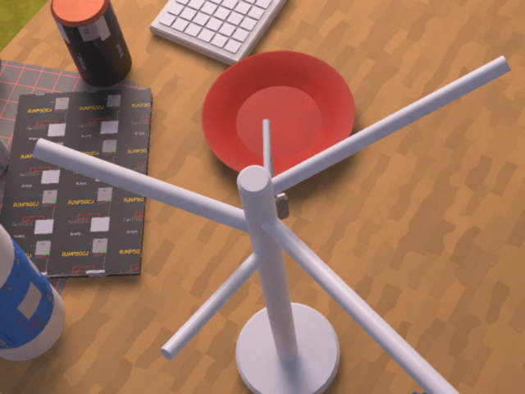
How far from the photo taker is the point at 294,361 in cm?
81.2

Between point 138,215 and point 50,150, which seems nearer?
point 50,150

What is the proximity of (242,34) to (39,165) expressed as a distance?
11.31 inches

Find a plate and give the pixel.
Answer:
(281, 97)

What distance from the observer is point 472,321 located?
0.830 m

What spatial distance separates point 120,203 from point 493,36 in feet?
1.588

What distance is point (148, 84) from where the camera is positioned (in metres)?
1.001

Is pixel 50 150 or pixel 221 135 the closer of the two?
pixel 50 150

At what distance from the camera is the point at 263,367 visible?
81.2cm

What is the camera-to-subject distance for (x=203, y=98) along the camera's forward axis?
98.5 cm

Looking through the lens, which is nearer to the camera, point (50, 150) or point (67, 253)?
point (50, 150)

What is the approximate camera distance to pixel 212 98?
0.960 meters

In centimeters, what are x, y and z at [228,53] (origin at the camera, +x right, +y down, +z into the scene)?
(-4.1, -17.3, 99.5)

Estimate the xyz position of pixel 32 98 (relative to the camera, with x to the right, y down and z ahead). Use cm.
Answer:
(-27.7, -11.9, 99.2)

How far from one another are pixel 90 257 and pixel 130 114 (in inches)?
7.24

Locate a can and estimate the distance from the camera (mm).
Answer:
(93, 40), 924 mm

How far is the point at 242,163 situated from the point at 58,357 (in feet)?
0.933

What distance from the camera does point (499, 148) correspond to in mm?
919

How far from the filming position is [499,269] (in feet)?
2.798
